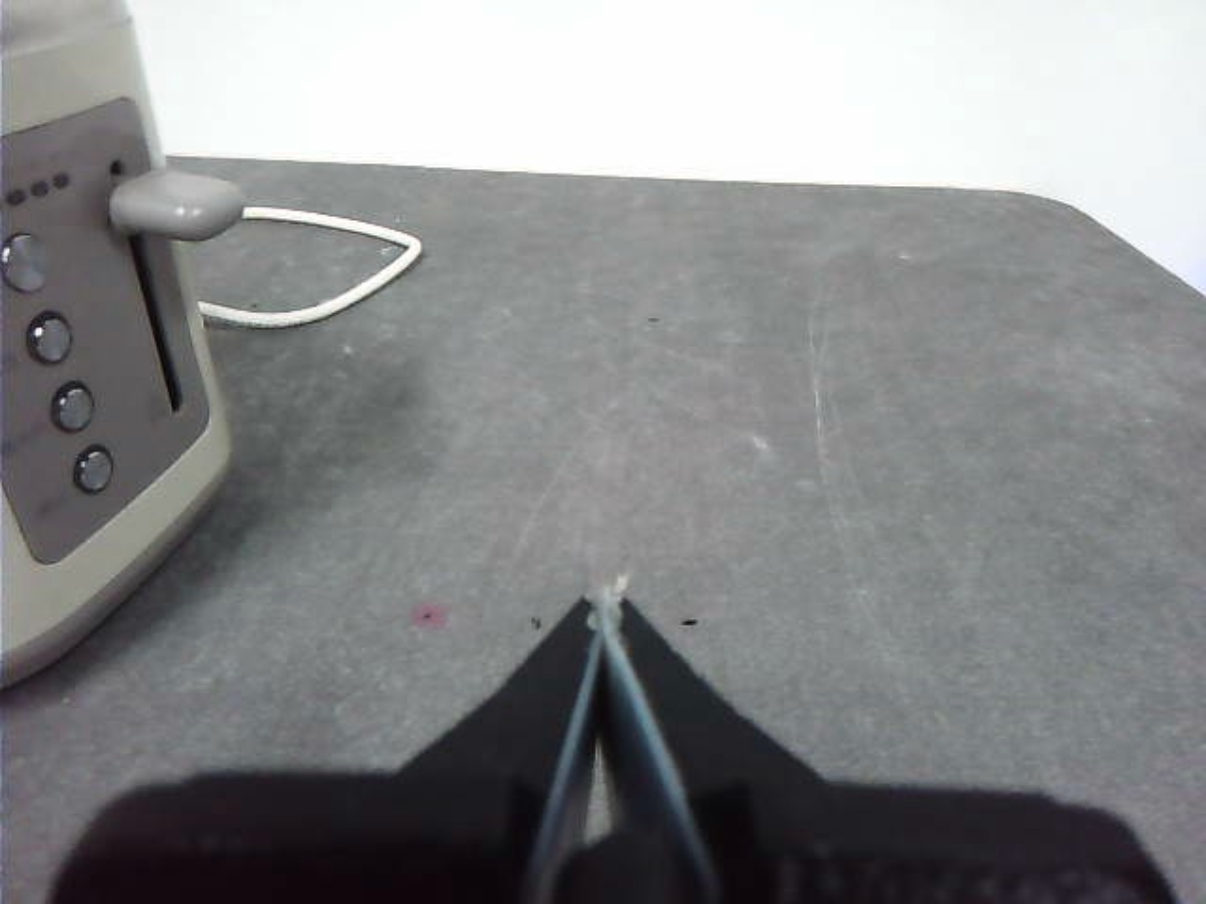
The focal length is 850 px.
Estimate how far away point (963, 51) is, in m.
0.658
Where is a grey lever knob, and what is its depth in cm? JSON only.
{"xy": [161, 202], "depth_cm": 23.0}
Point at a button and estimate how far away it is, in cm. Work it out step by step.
Position in the image: (23, 258)
Endpoints: (24, 234), (24, 290)
Size in pixels = 290 - 234 = 56 px
Physical size ≈ 1.4 cm
Distance from the camera = focal length × physical size / size in pixels = 850 × 1.4 / 56 = 21.2 cm
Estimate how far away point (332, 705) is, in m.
0.255
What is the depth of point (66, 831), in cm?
21.7
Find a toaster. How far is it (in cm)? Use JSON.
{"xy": [115, 437], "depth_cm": 24.9}
